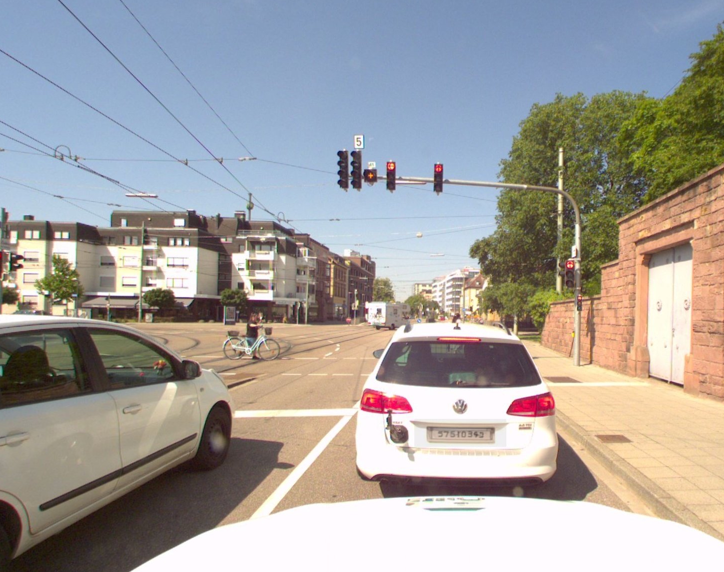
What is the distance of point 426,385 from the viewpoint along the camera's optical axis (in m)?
3.69

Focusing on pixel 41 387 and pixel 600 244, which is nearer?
pixel 41 387

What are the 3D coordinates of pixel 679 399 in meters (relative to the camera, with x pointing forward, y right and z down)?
(7.39, 5.41, 1.88)

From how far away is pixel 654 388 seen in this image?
28.6 ft

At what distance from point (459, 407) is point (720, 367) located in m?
6.38

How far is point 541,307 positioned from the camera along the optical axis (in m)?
20.9

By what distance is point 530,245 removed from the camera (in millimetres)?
27147

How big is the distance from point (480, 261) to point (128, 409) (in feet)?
89.4

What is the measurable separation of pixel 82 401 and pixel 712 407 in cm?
783

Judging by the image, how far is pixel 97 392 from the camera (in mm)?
3526

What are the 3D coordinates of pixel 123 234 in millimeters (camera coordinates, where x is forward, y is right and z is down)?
(71116, -30683, -6488)

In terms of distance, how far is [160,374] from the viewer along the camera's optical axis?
14.9 ft

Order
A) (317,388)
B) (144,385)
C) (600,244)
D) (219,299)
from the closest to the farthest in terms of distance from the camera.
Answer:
1. (144,385)
2. (317,388)
3. (600,244)
4. (219,299)

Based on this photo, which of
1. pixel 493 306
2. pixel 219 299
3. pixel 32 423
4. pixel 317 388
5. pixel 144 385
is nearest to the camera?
pixel 32 423

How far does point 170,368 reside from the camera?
462 centimetres

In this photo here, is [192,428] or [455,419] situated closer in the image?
[455,419]

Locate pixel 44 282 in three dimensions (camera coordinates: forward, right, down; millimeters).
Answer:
(58885, -33400, -168)

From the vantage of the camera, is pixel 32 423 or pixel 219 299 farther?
pixel 219 299

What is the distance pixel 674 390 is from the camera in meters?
8.34

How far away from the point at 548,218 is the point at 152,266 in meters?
59.4

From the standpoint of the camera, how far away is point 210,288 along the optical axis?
2905 inches

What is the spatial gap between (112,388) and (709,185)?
29.3ft

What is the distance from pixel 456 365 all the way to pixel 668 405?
5.19 m
